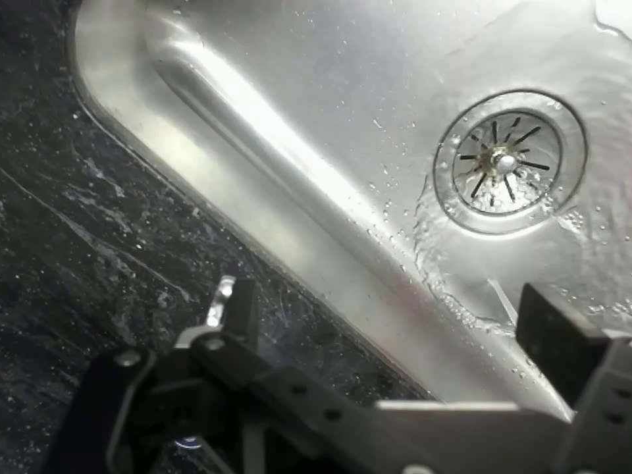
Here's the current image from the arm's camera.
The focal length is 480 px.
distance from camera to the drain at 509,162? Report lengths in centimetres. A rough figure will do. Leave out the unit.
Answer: 37
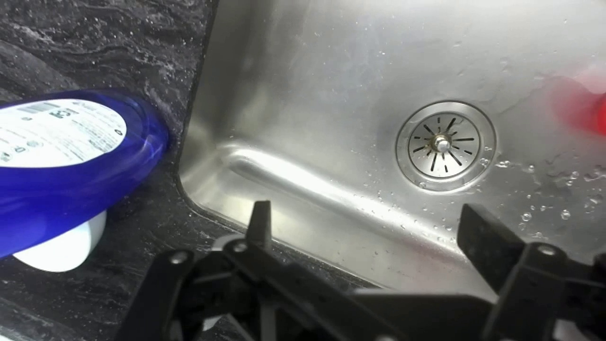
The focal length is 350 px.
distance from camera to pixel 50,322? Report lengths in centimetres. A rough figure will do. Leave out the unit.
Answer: 43
